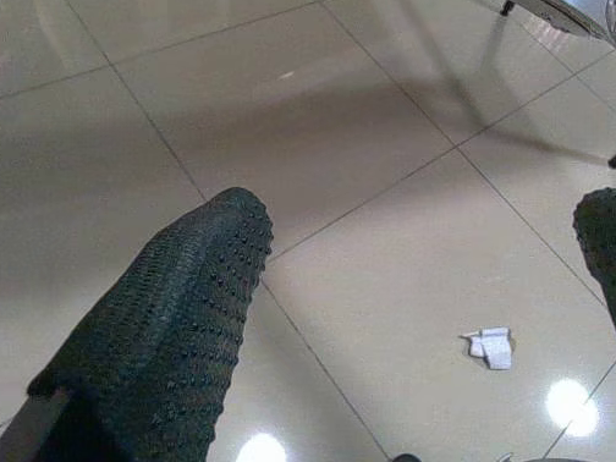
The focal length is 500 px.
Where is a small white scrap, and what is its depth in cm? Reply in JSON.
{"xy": [490, 345], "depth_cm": 82.4}
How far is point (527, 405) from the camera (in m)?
0.807
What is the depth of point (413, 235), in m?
0.903
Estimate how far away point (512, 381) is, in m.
0.818
